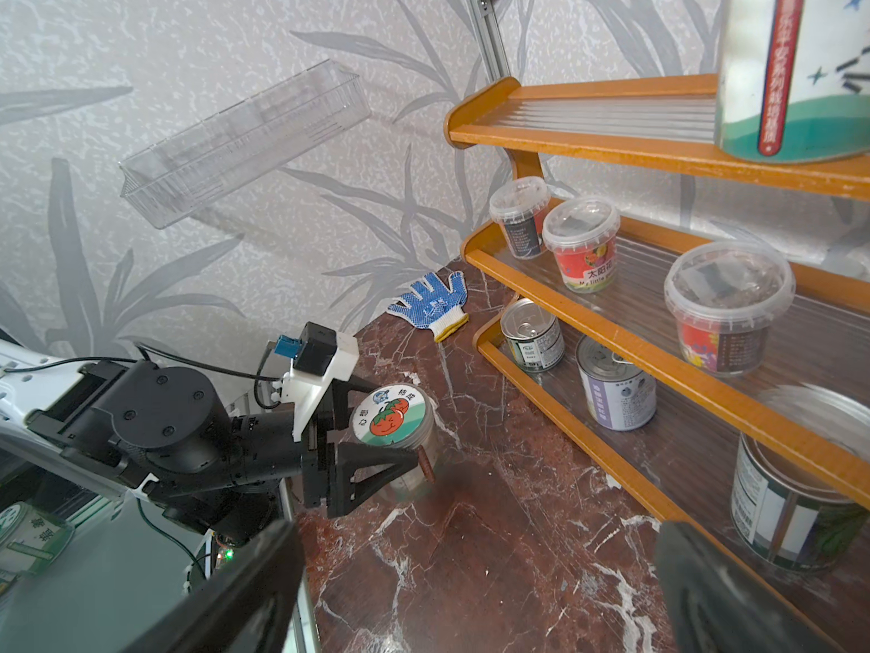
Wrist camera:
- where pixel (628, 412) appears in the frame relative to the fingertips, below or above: Above
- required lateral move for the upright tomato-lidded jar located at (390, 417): Left
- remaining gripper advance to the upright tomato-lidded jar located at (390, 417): 9.3 in
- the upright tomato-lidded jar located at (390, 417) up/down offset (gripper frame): Down 6.4 in
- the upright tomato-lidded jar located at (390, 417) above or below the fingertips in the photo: Above
